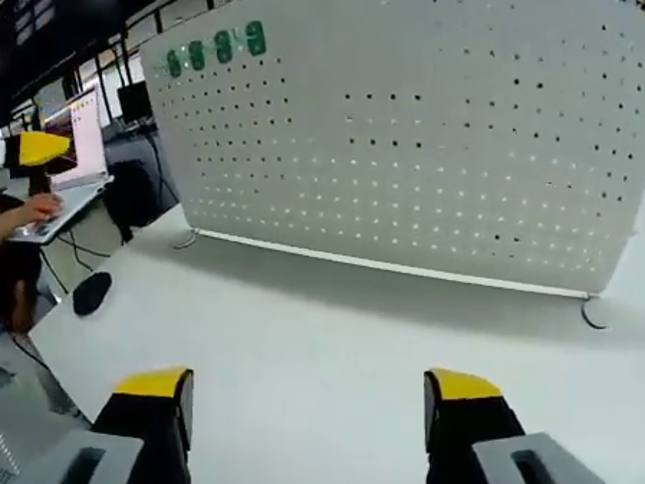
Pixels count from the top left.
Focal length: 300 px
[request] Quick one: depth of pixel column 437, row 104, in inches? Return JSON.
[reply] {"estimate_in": 10.5}
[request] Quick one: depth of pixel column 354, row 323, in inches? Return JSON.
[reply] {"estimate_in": 13.6}
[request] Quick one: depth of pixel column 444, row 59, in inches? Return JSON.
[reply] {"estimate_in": 9.4}
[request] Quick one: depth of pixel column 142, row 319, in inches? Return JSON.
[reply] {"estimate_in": 14.8}
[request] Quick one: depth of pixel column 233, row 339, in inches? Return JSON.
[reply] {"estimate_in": 13.5}
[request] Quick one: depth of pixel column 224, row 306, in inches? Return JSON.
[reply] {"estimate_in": 15.4}
